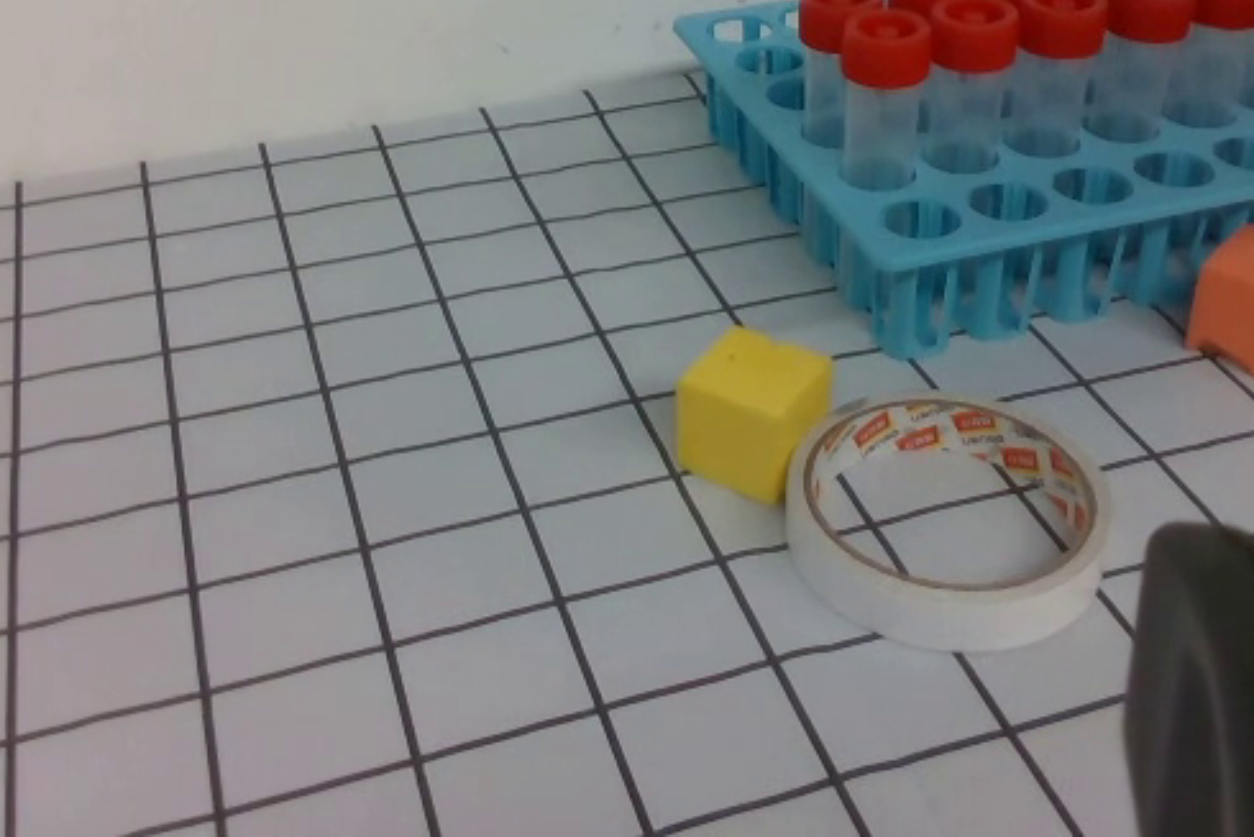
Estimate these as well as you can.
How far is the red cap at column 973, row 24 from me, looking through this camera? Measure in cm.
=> The red cap at column 973, row 24 sits about 51.4 cm away.
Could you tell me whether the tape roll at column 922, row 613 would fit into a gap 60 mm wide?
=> no
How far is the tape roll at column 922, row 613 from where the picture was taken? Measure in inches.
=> Depth: 16.5 in.
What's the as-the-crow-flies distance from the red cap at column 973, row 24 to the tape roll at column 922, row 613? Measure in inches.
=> That's roughly 7.8 in.
